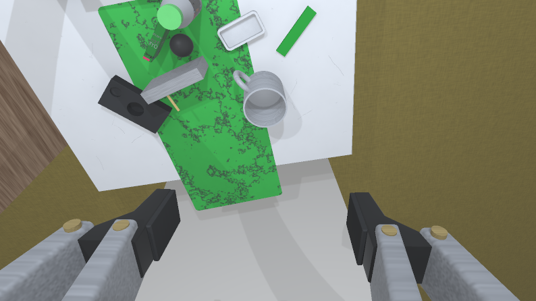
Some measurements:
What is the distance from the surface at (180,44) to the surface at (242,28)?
around 0.111 metres
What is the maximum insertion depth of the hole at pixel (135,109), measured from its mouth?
around 0.018 metres
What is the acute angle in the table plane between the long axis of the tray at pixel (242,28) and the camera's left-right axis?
around 28°
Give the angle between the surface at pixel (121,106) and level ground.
around 0°
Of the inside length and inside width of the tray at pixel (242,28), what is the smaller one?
around 0.033 metres
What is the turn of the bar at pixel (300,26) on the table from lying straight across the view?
around 55°
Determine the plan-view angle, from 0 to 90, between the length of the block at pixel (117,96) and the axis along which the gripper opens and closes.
around 40°
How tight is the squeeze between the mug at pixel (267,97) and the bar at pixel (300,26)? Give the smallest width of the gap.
around 0.040 metres
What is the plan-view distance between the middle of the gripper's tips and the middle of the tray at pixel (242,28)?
around 0.038 metres
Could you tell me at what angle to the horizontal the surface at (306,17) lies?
around 0°
